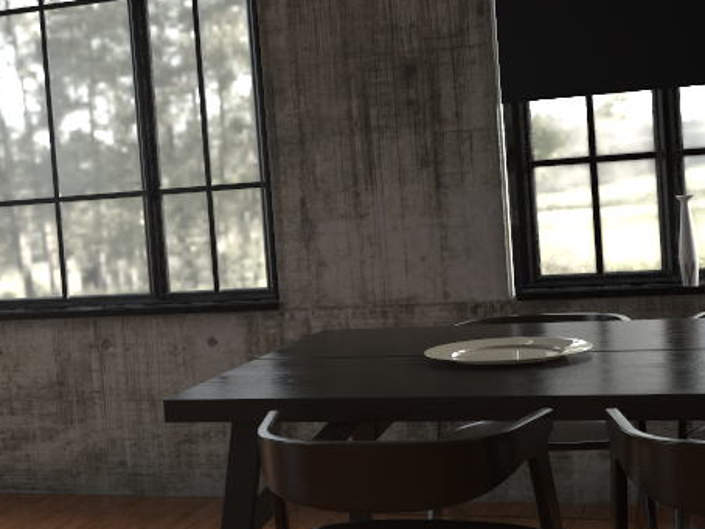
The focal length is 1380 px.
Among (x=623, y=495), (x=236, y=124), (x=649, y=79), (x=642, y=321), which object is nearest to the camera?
(x=623, y=495)

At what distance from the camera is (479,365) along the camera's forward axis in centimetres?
435

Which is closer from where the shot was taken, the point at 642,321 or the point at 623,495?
the point at 623,495

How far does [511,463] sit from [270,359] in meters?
1.58

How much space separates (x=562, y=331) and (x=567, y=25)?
194 centimetres

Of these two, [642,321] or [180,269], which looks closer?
[642,321]

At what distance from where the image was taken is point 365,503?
3328 mm

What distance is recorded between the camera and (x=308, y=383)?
418cm

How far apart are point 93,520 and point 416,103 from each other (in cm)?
258

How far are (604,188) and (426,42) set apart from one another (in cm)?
107

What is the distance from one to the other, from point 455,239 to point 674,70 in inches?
48.8

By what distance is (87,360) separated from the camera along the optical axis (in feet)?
23.8

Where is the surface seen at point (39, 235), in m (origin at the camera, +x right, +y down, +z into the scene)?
(-1.70, -0.16, 7.37)

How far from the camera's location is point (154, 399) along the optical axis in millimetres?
7153

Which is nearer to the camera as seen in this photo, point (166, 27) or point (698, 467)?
point (698, 467)

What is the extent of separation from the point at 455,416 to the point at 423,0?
3245mm

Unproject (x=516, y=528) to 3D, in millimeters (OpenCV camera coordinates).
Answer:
(451, 735, 3926)

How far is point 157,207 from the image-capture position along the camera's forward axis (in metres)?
7.15

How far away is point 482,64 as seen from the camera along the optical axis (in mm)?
6543

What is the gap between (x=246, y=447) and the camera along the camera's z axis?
4.09 metres

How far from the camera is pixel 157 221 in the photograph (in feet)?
23.5

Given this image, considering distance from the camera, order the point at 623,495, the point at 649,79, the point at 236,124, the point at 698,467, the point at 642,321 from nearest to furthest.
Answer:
the point at 698,467 < the point at 623,495 < the point at 642,321 < the point at 649,79 < the point at 236,124

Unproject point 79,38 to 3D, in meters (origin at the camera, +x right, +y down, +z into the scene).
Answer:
(-1.45, -1.21, 7.21)
